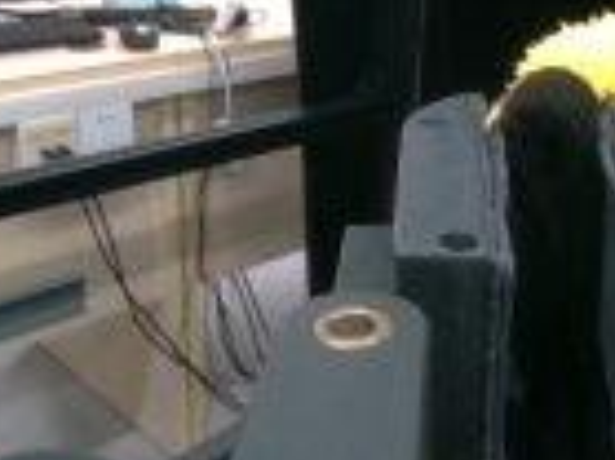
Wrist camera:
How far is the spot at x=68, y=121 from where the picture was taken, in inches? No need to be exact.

56

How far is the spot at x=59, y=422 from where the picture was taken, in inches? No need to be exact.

75

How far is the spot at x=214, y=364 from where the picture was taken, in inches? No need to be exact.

68

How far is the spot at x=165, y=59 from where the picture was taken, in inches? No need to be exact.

58

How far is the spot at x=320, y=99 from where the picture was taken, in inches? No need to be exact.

54

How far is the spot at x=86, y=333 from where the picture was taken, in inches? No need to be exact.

76

